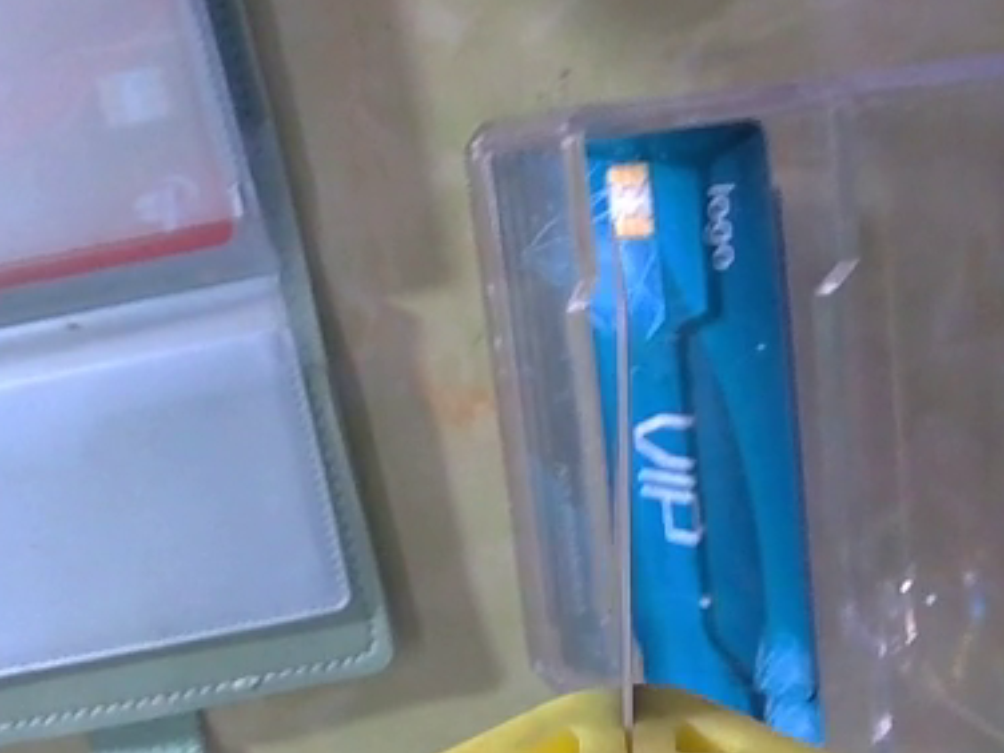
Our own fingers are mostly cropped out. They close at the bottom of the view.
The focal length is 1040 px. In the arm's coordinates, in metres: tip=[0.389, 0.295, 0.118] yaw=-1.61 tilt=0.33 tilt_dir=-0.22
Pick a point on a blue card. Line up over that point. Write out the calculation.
Blue card: at (695, 452)
Going straight down, the gripper lands at: (590, 470)
Error right in the image ≈ 0.015 m
Error up in the image ≈ 0.011 m
Image right, in the arm's axes = (cos(yaw), sin(yaw)) = (cos(-1.61), sin(-1.61)) = (-0.039, -0.999)
Image up, in the arm's axes = (-sin(yaw), cos(yaw)) = (0.999, -0.039)
Move = error right · image right + error up · image up = 0.015 · (-0.039, -0.999) + 0.011 · (0.999, -0.039) = (0.010, -0.015) m
Target = tip + move = (0.389, 0.295) + (0.010, -0.015) = (0.399, 0.280) m
Distance to move = √(0.010² + (-0.015)²) = 0.018 m
Lined up before the move (within 0.02 m)? 0.018 < 0.02, so yes
